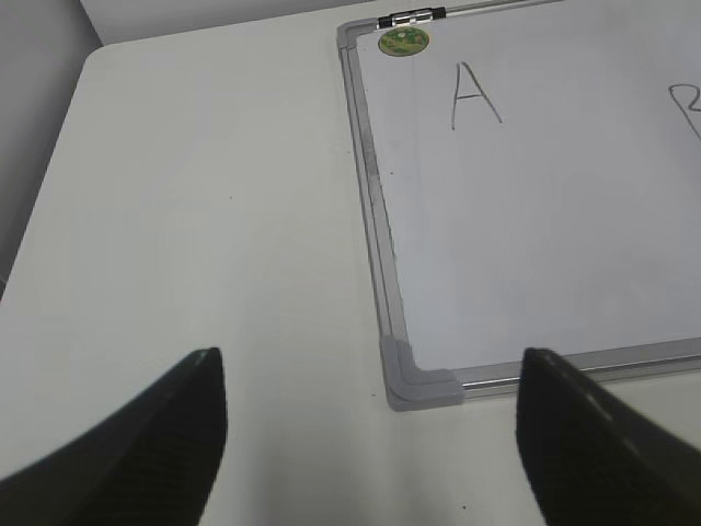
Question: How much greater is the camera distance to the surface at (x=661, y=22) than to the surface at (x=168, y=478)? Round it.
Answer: Close to 46 centimetres.

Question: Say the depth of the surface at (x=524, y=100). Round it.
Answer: Roughly 51 centimetres.

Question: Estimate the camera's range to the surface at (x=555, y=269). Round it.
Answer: Depth: 39 centimetres.

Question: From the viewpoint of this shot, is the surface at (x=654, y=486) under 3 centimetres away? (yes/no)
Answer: no

